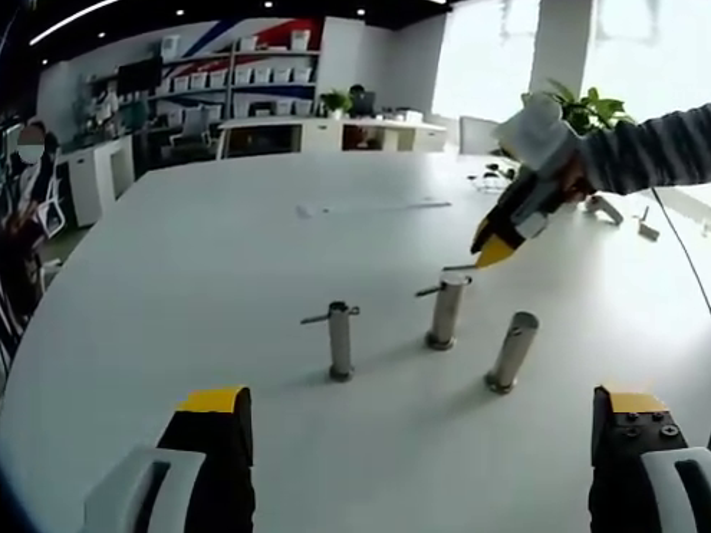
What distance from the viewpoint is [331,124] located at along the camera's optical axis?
262.7cm

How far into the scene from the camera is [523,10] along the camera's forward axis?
2.10m

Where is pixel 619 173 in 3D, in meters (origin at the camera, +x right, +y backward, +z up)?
(0.242, -0.195, 0.089)

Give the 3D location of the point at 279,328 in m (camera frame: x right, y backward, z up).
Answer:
(-0.068, -0.261, -0.054)

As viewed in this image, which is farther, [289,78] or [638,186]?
[289,78]

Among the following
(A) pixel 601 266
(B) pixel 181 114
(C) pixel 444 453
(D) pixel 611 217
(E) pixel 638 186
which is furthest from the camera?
(B) pixel 181 114

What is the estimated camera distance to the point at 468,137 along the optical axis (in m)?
1.51

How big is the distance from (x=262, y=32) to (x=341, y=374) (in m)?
5.62

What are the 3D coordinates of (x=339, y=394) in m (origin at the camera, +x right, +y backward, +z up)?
(-0.014, -0.203, -0.090)

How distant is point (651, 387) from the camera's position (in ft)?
0.55

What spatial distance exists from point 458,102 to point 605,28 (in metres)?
2.25

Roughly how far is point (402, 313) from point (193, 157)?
4431mm

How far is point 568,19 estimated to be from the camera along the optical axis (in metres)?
1.55

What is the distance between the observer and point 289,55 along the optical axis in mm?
4052

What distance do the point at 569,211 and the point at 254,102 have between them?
4795 millimetres

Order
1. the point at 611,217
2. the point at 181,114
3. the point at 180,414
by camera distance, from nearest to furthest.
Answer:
the point at 180,414 → the point at 611,217 → the point at 181,114

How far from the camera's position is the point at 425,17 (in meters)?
3.71

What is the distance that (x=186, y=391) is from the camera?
0.19m

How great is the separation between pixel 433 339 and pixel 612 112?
80.0 centimetres

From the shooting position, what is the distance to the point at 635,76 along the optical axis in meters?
1.26

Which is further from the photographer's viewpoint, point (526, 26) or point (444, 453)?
point (526, 26)

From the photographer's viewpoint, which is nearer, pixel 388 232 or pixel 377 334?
pixel 377 334

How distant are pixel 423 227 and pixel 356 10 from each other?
222.43 inches
